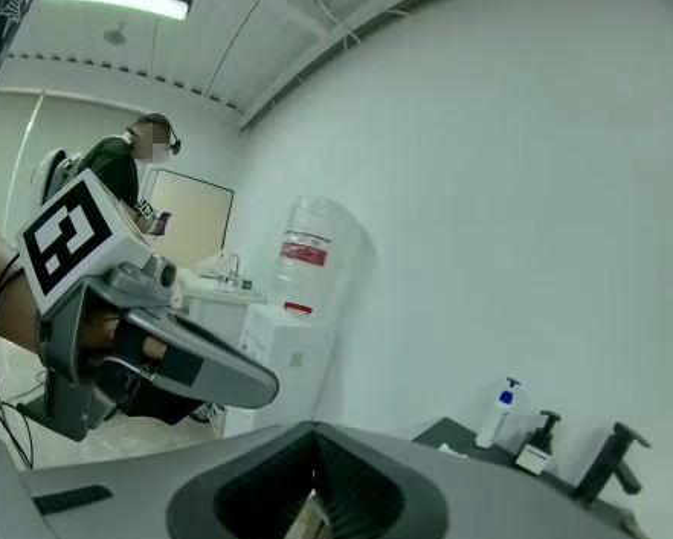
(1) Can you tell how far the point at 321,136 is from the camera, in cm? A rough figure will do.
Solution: 137 centimeters, roughly.
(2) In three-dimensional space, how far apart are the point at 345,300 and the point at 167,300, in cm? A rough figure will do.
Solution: approx 78 centimeters
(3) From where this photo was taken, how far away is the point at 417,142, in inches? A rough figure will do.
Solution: 33 inches.
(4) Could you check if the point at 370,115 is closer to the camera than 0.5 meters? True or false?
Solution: false
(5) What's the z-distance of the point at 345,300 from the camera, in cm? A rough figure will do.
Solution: I'd estimate 90 centimeters.
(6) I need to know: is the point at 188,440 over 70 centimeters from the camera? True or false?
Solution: true
